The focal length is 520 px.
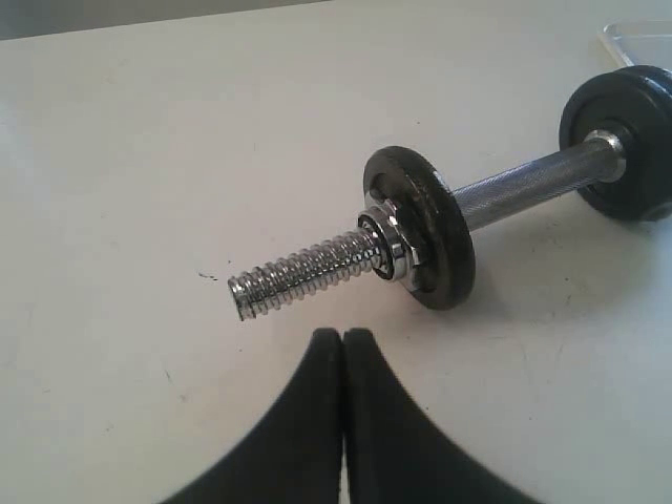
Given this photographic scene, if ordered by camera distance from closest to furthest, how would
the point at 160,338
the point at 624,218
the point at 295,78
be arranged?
the point at 160,338
the point at 624,218
the point at 295,78

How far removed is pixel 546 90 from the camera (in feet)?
1.467

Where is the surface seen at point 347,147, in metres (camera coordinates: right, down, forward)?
(0.010, -0.061, 0.390)

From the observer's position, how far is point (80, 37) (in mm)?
577

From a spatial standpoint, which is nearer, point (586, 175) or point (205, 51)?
point (586, 175)

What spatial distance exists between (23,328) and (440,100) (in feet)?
1.128

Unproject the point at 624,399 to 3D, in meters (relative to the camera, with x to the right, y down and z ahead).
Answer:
(0.128, 0.075, 0.230)

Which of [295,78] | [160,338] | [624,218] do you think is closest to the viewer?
[160,338]

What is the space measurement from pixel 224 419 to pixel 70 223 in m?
0.180

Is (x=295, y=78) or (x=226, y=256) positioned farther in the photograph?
(x=295, y=78)

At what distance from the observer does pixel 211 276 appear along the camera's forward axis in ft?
0.954

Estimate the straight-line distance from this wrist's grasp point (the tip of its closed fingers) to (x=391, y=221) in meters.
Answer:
0.122

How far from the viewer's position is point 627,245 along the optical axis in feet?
1.001

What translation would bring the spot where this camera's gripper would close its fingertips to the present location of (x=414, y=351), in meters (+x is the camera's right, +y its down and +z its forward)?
(0.037, 0.028, 0.131)

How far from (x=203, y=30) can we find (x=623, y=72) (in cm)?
44.3

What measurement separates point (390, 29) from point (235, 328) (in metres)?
0.419

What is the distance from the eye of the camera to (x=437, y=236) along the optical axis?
0.217 m

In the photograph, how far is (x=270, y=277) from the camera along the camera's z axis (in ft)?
0.736

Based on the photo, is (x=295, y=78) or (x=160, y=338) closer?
(x=160, y=338)

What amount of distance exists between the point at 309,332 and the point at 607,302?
6.14 inches

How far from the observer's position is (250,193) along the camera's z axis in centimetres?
34.9

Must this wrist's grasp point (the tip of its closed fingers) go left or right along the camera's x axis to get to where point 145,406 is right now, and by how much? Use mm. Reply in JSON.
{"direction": "left", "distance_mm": 85}

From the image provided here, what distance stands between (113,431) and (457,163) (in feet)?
0.883

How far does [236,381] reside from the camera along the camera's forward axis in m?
0.240

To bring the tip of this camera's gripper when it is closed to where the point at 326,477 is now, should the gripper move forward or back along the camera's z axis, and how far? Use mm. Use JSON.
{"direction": "back", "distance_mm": 55}

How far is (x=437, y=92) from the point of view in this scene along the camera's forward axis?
0.451 meters

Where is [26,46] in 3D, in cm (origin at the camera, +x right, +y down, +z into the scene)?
(-33.0, -19.6, 56.2)
